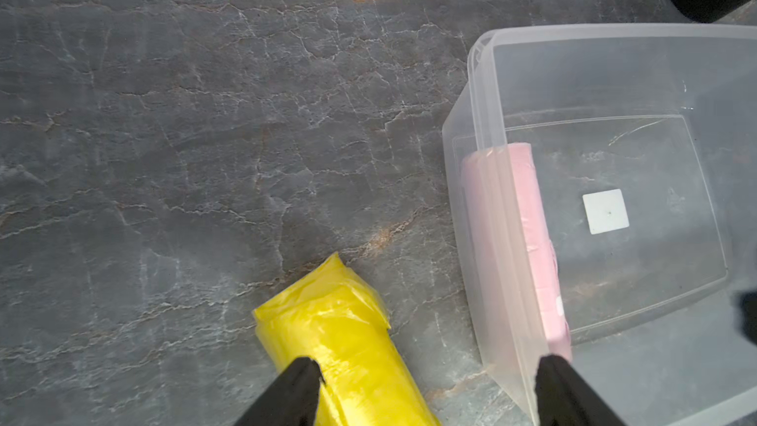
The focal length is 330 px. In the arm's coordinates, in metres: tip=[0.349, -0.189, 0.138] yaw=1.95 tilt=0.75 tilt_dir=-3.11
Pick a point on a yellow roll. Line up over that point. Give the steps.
Yellow roll: at (354, 355)
Where the gripper would land: (374, 327)
Error right in the image ≈ -0.010 m
Error up in the image ≈ -0.011 m
Image right, in the arm's axes = (cos(yaw), sin(yaw)) = (cos(1.95), sin(1.95)) = (-0.370, 0.929)
Image up, in the arm's axes = (-sin(yaw), cos(yaw)) = (-0.929, -0.370)
Move = error right × image right + error up × image up = -0.010 × (-0.370, 0.929) + (-0.011) × (-0.929, -0.370) = (0.014, -0.005) m
Goal = tip + move = (0.349, -0.189) + (0.014, -0.005) = (0.363, -0.194) m
Distance to move = √(0.014² + (-0.005)²) = 0.015 m
Lined up before moving (within 0.02 m)? 0.015 < 0.02, so yes
